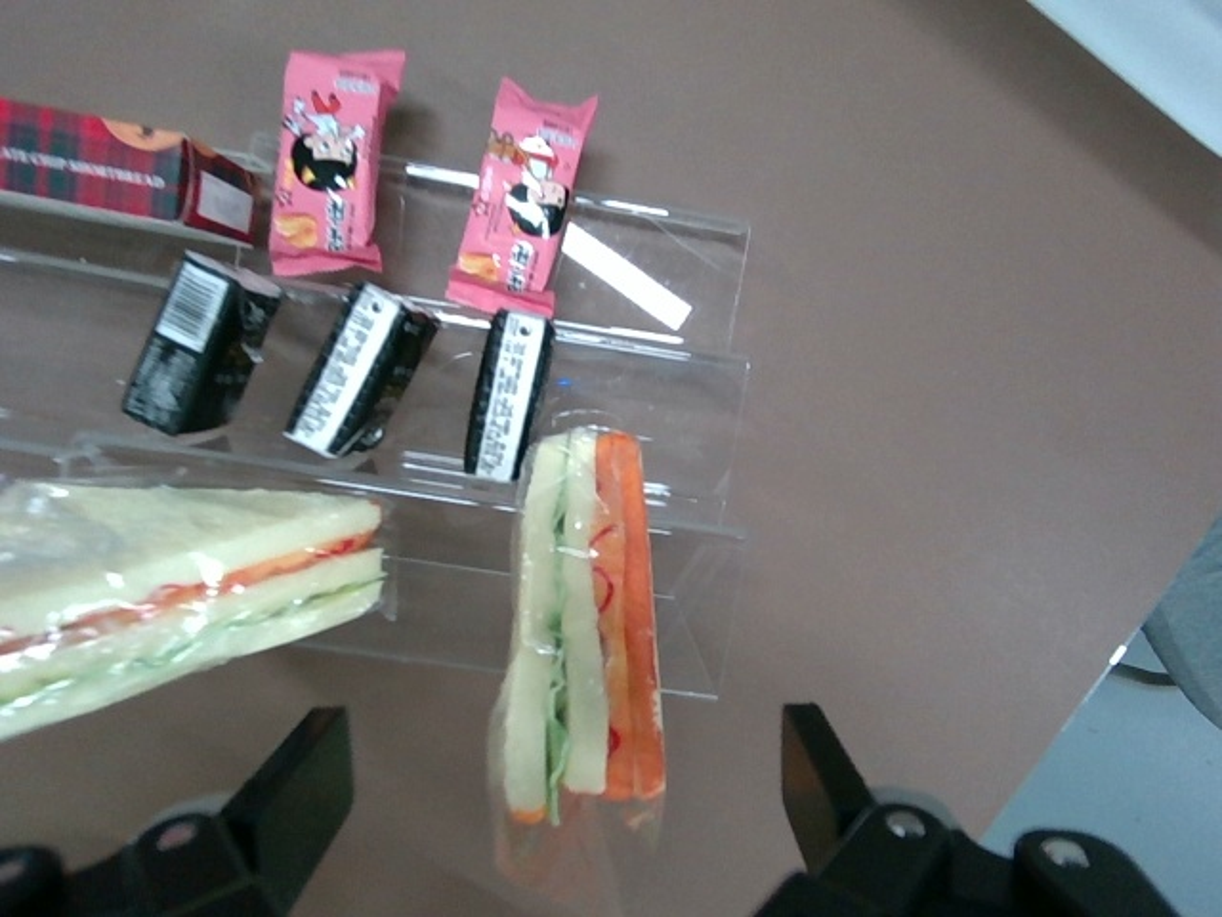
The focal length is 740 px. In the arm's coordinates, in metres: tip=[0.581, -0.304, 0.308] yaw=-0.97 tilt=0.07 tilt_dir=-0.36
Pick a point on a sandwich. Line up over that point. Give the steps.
Sandwich: at (585, 631)
Where the gripper would land: (576, 581)
Offset right in the image: about 0.003 m
Offset up in the image: about -0.015 m
Image right, in the arm's axes = (cos(yaw), sin(yaw)) = (cos(-0.97), sin(-0.97)) = (0.565, -0.825)
Image up, in the arm's axes = (-sin(yaw), cos(yaw)) = (0.825, 0.565)
Move = offset right * image right + offset up * image up = 0.003 * (0.565, -0.825) + (-0.015) * (0.825, 0.565) = (-0.011, -0.011) m
Goal = tip + move = (0.581, -0.304) + (-0.011, -0.011) = (0.570, -0.315) m
Distance to move = sqrt((-0.011)^2 + (-0.011)^2) = 0.016 m
Lined up before the move (within 0.02 m)? 0.016 < 0.02, so yes
